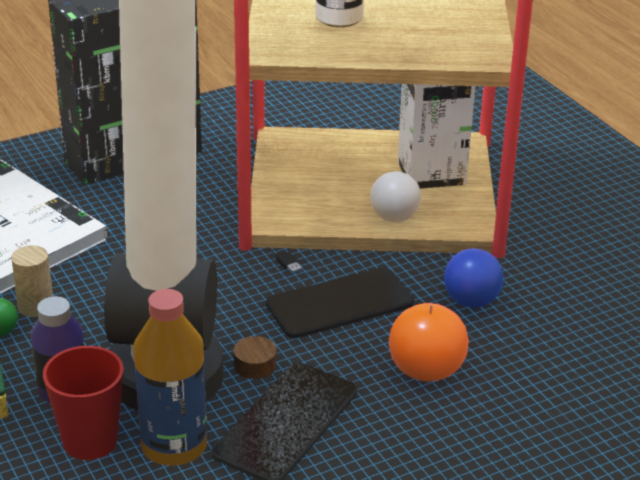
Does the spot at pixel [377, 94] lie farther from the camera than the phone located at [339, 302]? Yes.
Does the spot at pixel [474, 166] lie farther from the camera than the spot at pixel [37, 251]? Yes.
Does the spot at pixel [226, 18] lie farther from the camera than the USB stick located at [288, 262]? Yes.
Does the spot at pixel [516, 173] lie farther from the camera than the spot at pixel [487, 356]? Yes.
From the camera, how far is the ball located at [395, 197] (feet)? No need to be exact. 5 feet.
